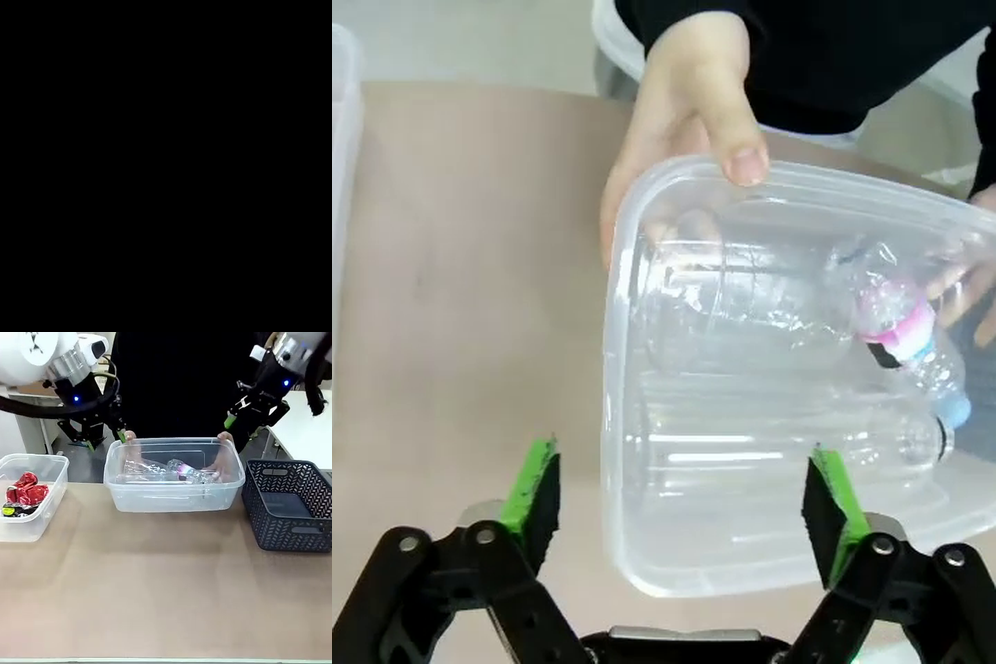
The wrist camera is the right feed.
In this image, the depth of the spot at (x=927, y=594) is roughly 8.7 centimetres.
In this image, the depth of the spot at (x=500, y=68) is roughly 111.0 centimetres.
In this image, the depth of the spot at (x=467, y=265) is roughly 38.1 centimetres.
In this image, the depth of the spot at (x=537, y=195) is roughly 39.6 centimetres.
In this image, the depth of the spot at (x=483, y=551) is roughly 9.2 centimetres.
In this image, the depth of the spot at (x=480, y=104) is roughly 35.9 centimetres.
